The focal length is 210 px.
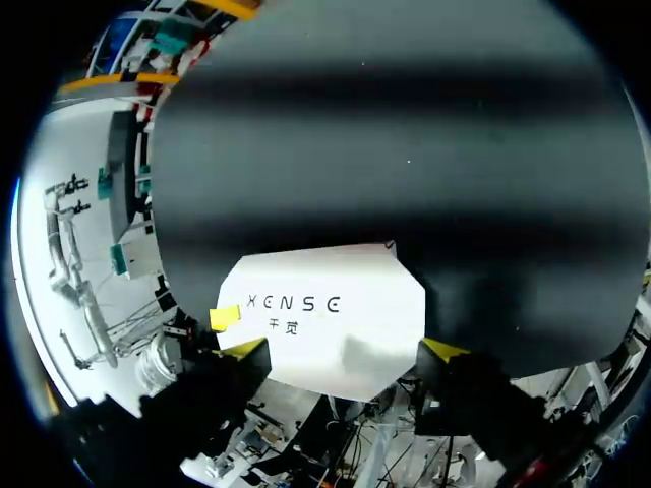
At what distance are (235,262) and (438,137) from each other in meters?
0.355

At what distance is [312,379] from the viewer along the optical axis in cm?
18.3

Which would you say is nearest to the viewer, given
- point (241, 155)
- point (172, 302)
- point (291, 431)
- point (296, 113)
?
point (296, 113)

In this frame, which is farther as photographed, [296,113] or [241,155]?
[241,155]

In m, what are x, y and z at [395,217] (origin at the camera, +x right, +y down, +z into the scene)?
(0.059, -0.047, 0.222)

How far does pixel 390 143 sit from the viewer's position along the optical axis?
19.9 centimetres

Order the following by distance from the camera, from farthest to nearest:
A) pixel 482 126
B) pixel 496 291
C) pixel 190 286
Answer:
pixel 190 286, pixel 496 291, pixel 482 126

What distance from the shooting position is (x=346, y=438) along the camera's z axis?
1.101 metres

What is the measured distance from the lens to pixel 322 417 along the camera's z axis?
4.008 feet

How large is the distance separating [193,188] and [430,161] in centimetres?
42.4

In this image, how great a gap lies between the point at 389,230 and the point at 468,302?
127 millimetres

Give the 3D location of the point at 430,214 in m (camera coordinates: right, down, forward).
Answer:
(0.095, -0.049, 0.205)

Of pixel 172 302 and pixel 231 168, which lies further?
pixel 172 302

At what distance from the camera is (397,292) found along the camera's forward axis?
17.7cm

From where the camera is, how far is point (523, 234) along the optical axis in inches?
6.59

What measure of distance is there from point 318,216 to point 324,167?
0.060 metres

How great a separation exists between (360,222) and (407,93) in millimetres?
163

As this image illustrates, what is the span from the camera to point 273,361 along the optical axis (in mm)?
204

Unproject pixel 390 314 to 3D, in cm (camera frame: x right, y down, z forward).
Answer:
(4.2, 4.5, 17.3)

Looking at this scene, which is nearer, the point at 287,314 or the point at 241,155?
the point at 287,314

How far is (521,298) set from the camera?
18.4 cm

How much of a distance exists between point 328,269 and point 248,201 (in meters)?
0.178

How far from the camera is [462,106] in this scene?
0.501ft
